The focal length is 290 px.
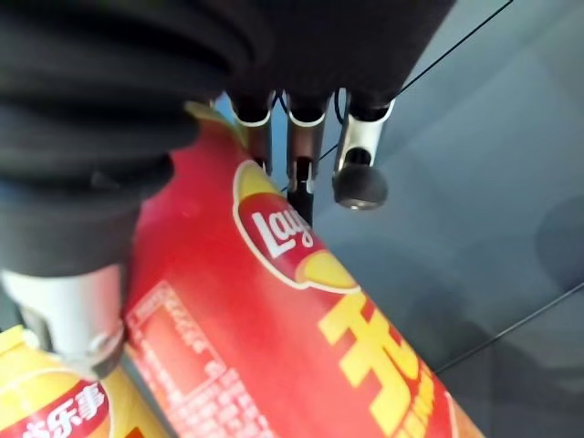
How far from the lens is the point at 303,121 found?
0.114m

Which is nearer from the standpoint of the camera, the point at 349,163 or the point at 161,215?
the point at 161,215

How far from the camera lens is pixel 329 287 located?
0.260 feet

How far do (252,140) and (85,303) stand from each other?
0.082 metres

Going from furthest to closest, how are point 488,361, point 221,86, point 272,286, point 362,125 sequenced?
point 488,361 > point 362,125 > point 272,286 > point 221,86

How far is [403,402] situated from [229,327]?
4.7 cm

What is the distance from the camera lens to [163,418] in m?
0.134

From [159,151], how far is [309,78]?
0.042m

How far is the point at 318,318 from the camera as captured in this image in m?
0.073

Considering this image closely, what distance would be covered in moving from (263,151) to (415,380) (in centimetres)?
9.7

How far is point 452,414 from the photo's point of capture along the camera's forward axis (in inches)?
3.14

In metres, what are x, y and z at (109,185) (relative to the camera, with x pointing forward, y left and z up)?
(0.045, 0.026, 0.007)

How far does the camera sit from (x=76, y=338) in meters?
0.063

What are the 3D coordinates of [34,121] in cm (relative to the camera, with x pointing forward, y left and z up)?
(3.5, 3.0, 1.4)

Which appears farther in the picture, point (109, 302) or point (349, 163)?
point (349, 163)

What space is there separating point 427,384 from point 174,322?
0.070 metres

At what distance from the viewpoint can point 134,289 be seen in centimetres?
7.4

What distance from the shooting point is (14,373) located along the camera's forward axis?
0.088 metres

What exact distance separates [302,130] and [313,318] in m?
0.077

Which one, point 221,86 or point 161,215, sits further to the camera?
point 161,215

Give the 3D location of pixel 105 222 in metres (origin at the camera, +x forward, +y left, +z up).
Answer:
(0.049, 0.029, 0.002)

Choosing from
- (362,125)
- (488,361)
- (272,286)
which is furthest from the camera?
(488,361)

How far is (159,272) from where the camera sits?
74mm
